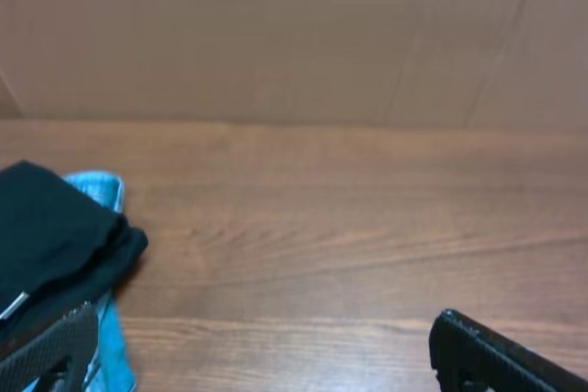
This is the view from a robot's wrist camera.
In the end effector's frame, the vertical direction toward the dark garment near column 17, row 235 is down.
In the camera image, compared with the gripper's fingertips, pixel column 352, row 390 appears lower.
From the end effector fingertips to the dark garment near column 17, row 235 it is 36.3 centimetres.
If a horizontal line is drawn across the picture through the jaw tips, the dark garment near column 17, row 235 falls above it.
